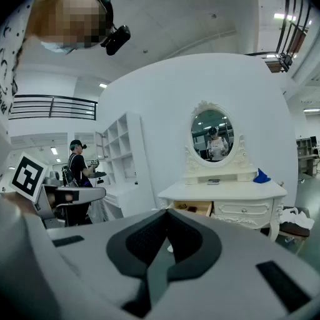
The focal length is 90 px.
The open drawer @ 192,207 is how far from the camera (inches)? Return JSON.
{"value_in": 27.5}

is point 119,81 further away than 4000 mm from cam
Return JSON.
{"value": false}

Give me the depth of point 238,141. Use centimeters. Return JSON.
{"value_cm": 71.6}

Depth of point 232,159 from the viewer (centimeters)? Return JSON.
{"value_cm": 76.5}

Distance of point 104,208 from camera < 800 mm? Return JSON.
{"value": false}

